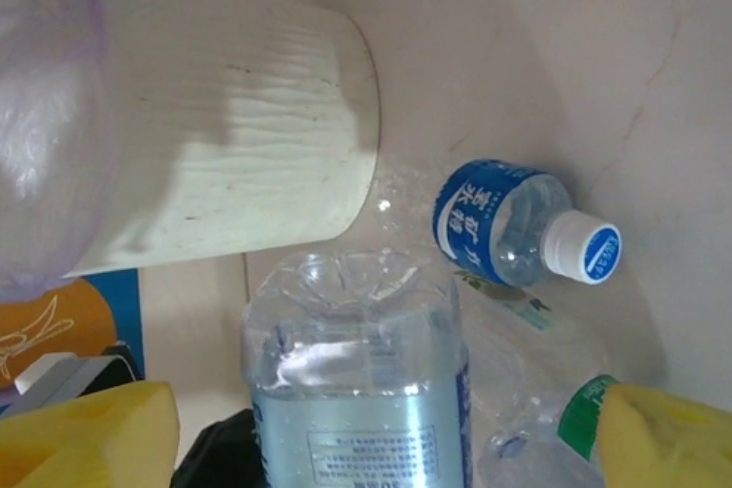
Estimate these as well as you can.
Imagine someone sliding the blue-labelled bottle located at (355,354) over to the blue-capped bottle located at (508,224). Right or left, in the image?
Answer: Right
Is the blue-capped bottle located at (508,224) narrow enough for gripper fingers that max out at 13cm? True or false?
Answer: True
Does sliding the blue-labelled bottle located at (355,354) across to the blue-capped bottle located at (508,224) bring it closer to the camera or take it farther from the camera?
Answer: Farther
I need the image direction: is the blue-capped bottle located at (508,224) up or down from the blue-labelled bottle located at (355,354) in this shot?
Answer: Up
